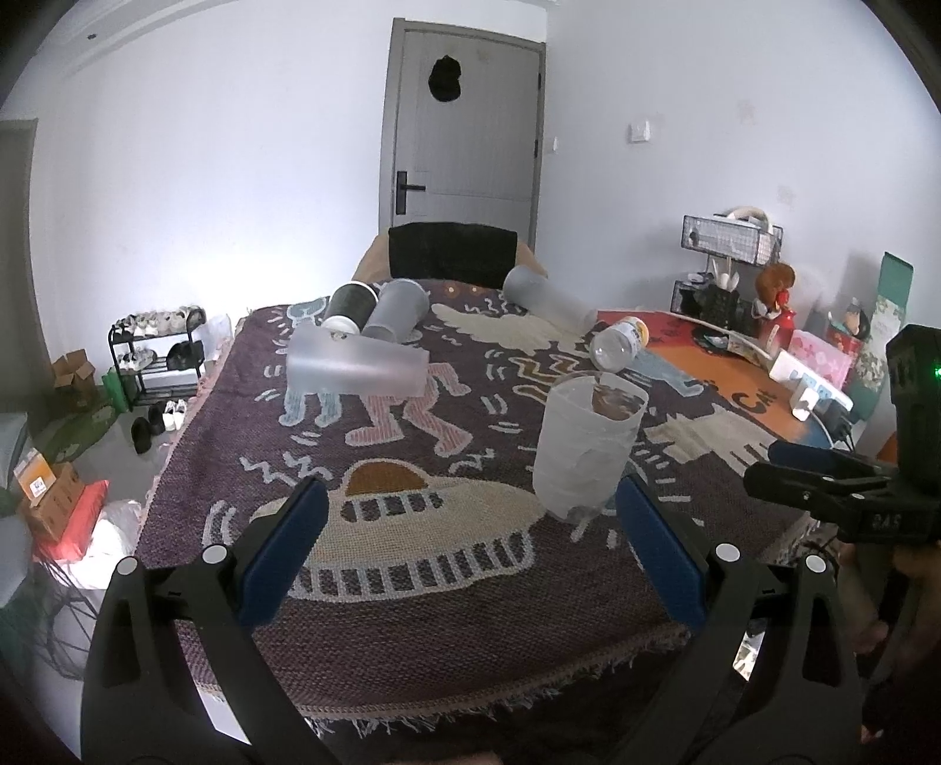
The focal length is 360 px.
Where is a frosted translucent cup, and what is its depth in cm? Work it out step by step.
Position in the image: (324, 362)
Endpoints: (355, 394), (359, 335)
Apparent size = sqrt((359 - 355)**2 + (394 - 335)**2) = 59 px
True size ~ 6.6 cm
Distance from the camera = focal length * true size / apparent size = 360 * 6.6 / 59 = 40.3 cm
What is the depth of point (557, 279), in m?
1.839
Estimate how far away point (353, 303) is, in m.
0.522
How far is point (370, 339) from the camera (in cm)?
39.7
